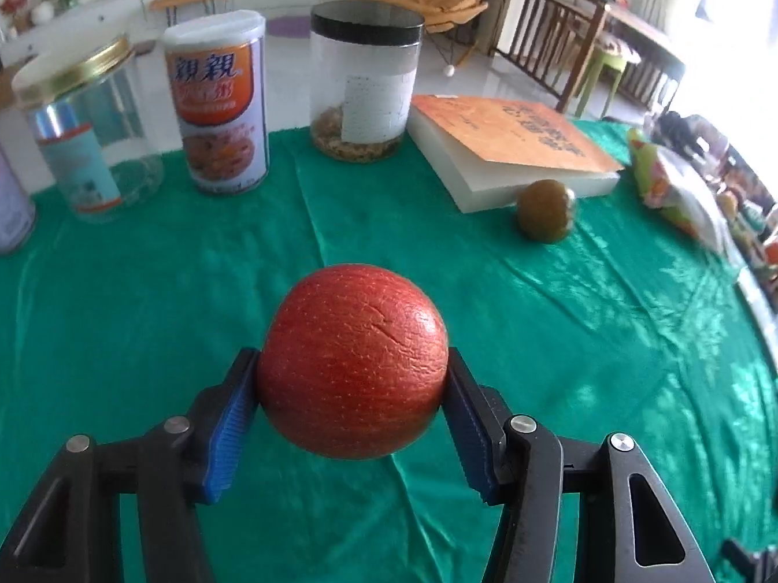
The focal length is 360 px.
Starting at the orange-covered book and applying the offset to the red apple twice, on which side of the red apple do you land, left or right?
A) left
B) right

A) left

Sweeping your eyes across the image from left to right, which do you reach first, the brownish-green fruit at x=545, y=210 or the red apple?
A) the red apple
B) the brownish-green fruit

A) the red apple

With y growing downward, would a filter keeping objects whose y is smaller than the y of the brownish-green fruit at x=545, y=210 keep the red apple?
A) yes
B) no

B) no

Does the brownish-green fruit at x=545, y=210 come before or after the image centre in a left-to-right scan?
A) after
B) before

A) after

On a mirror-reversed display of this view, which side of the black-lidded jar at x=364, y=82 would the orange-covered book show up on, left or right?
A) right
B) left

B) left

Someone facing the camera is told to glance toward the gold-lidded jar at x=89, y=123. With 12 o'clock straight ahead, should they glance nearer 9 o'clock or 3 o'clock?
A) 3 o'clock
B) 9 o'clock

A) 3 o'clock

